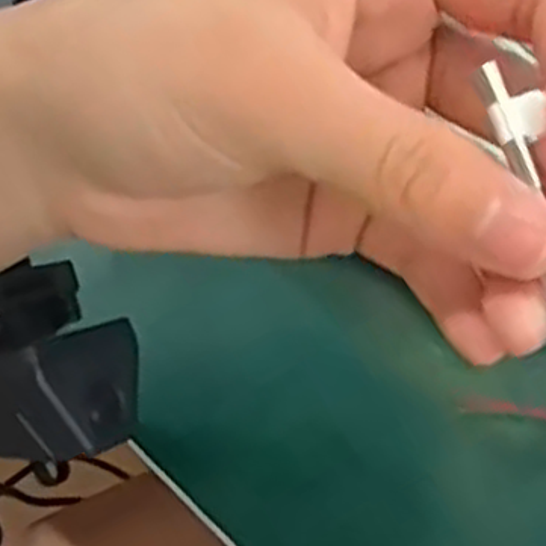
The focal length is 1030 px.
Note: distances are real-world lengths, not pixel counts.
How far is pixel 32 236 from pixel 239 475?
0.122m

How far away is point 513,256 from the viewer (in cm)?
16.2

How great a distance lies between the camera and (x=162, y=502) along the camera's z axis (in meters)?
0.554

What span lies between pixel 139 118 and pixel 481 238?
62mm

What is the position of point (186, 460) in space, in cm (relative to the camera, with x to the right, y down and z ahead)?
(-2.6, 5.8, 31.4)

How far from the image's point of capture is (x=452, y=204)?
16.7 cm

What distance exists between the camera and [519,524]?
30.6 cm

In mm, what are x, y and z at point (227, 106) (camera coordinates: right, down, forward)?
(-7, -27, 172)

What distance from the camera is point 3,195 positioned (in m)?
0.208

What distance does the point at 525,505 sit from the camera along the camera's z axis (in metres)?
0.306

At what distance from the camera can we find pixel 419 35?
0.199 metres

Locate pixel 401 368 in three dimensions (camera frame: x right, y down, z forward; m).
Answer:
(0.041, 0.030, 0.321)

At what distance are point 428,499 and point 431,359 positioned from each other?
0.044m

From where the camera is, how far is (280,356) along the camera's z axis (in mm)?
323

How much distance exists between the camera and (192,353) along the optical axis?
32.2 cm

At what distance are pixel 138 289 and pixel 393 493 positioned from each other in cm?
10.1

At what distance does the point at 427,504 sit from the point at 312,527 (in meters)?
0.036
